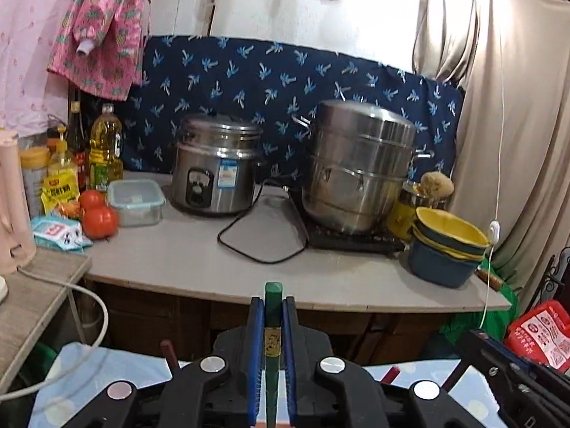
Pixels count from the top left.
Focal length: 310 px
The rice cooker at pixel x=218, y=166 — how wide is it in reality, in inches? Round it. ~9 in
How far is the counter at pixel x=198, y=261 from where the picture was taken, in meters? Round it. ~0.62 m
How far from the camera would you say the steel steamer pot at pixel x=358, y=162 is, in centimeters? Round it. ~68 cm
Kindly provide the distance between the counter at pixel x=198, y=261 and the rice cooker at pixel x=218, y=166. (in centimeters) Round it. ~26 cm
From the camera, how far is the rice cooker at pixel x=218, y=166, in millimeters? ~746 mm
